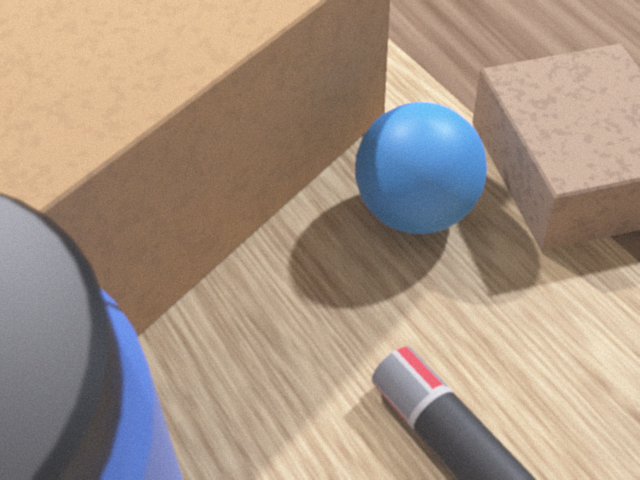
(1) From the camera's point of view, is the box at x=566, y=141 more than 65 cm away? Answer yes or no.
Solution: no
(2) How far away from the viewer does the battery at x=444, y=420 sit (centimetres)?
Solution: approximately 22.6 cm
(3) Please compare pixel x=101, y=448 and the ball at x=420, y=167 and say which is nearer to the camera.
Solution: pixel x=101, y=448
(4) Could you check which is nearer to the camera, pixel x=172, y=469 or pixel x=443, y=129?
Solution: pixel x=172, y=469
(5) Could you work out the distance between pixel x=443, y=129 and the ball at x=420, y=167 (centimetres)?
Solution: approximately 1.3 cm
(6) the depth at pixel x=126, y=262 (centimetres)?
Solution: approximately 23.8 cm
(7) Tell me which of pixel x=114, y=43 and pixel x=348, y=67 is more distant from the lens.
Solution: pixel x=348, y=67
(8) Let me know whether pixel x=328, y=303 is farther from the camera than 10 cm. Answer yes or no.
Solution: yes
